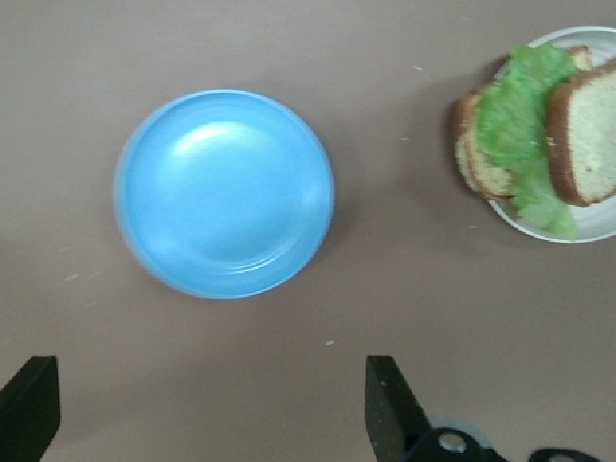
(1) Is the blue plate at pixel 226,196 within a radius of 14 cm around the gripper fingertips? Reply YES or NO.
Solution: NO
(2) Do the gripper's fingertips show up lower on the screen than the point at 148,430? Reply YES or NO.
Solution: NO
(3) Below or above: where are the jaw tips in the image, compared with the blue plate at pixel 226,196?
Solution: below
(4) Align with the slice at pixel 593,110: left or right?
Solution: right
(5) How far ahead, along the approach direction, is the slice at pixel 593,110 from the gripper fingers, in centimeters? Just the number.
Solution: 25.6
